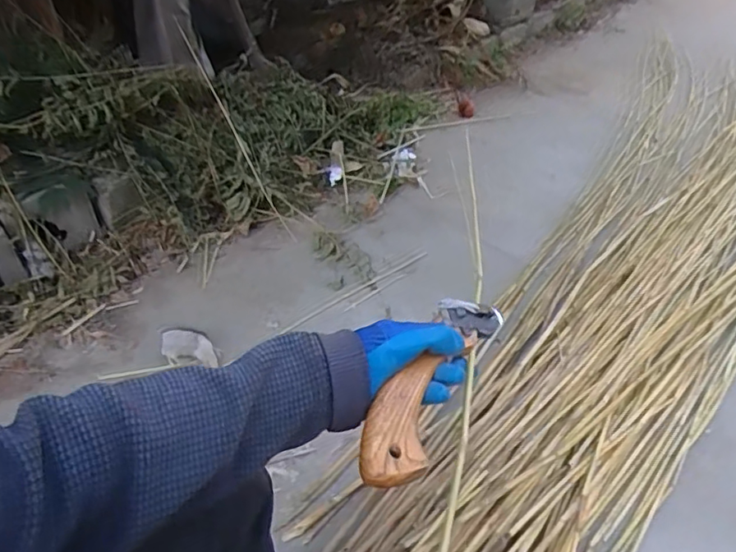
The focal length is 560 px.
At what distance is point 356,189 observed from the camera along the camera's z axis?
1673mm

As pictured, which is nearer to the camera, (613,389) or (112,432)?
(112,432)

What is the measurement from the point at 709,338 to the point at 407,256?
0.705m

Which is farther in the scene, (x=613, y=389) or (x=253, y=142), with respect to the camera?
(x=253, y=142)

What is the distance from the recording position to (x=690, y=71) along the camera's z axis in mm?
2256

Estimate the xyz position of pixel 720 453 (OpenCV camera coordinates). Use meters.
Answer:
(0.663, 0.333, 1.061)

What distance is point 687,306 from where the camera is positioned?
1.259 m

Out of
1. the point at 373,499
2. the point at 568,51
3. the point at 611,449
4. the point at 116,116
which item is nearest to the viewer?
the point at 373,499

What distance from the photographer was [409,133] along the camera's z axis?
188.8 cm

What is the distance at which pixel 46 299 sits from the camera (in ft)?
4.010

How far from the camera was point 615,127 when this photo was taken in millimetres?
1942

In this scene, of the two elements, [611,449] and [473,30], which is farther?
[473,30]

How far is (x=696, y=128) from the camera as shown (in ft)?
6.271

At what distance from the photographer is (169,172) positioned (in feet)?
4.733

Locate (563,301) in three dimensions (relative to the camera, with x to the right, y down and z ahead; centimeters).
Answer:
(43.2, 5.6, 125.1)

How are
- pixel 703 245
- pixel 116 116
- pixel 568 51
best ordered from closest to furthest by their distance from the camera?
pixel 116 116, pixel 703 245, pixel 568 51

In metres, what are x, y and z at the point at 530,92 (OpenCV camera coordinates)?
(0.632, -0.715, 2.198)

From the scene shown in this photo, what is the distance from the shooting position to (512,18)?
7.535 ft

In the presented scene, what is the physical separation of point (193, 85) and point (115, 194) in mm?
328

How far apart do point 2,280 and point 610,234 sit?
1.457 metres

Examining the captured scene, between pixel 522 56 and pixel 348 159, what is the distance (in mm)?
1176

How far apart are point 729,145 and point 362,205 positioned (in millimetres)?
1184

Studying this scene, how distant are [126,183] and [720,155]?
5.637ft
